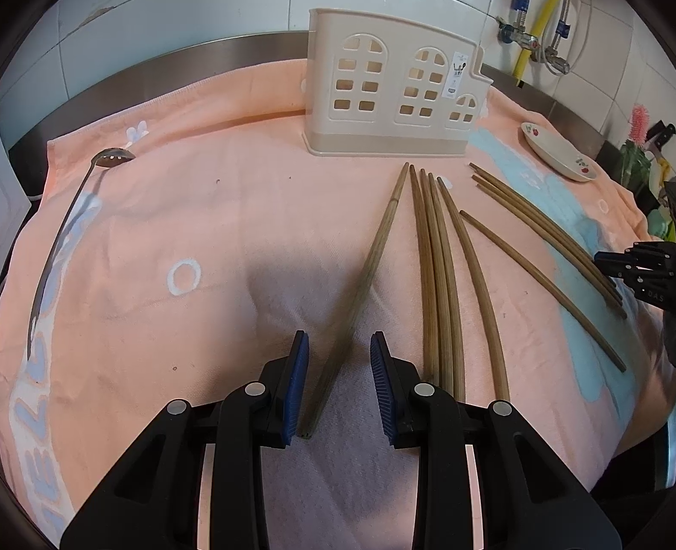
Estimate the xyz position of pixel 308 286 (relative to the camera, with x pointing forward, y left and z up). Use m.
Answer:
(0.149, 0.017, -0.007)

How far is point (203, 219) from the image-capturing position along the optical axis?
6.75 inches

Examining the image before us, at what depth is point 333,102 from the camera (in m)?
0.191

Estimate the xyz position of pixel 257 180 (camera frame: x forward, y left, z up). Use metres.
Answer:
(0.201, 0.067, 0.077)

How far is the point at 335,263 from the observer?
16.1 cm

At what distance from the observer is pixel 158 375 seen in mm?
108

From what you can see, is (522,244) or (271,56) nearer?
(522,244)

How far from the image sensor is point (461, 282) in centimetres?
16.1

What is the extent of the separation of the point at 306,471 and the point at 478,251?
7.19 inches

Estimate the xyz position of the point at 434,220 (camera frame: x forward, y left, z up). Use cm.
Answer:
(18.7, -7.3, 4.1)

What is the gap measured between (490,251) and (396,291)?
0.309 ft

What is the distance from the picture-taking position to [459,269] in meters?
0.168

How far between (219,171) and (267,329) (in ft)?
0.518

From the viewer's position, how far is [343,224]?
0.591ft

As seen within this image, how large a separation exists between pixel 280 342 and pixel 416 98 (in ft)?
0.752

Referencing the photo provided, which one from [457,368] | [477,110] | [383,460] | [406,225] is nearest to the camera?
[383,460]

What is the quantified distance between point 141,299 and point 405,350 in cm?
16.0

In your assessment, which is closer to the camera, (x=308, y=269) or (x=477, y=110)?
(x=308, y=269)

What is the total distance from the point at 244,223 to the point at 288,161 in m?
0.085

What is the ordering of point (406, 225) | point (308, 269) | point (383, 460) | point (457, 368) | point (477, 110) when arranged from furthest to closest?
point (477, 110) → point (406, 225) → point (308, 269) → point (457, 368) → point (383, 460)

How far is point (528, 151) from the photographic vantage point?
13.37 inches

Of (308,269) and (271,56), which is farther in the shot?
(271,56)

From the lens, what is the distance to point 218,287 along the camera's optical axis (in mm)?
143
